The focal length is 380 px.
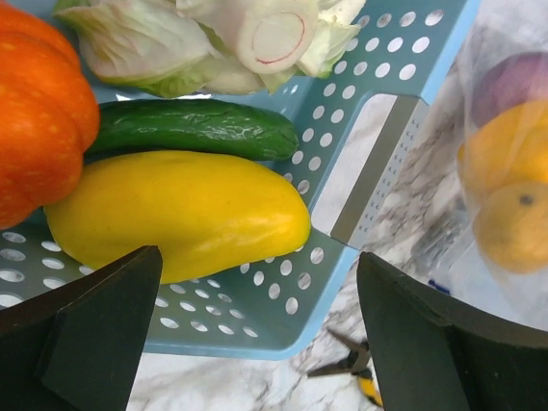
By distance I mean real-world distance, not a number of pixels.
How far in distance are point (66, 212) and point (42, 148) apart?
0.046 metres

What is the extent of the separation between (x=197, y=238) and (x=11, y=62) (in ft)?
0.280

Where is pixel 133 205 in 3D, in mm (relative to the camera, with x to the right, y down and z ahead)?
(-56, 0, 151)

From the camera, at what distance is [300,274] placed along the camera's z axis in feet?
0.635

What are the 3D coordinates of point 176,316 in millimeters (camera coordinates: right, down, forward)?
(-44, 50, 168)

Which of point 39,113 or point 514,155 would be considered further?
point 514,155

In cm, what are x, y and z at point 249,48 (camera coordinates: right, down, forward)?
(-0.8, -5.3, 12.8)

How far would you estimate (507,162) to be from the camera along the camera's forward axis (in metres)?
0.273

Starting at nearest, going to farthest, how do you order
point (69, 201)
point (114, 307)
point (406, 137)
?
point (114, 307) → point (69, 201) → point (406, 137)

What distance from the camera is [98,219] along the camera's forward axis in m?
0.151

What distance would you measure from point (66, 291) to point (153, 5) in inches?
3.75

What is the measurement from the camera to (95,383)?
0.094 m

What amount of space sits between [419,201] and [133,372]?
29.6 centimetres

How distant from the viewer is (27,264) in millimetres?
150

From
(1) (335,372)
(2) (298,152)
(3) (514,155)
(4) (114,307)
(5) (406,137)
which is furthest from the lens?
(1) (335,372)

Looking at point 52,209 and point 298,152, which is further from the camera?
point 298,152

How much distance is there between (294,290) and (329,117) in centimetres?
9.4

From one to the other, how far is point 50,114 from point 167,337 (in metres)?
0.092

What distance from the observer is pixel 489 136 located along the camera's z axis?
287mm

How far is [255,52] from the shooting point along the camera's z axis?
12.9 centimetres

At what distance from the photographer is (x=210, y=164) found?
0.537 ft

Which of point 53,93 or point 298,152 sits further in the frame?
point 298,152

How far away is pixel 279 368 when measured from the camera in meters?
0.310
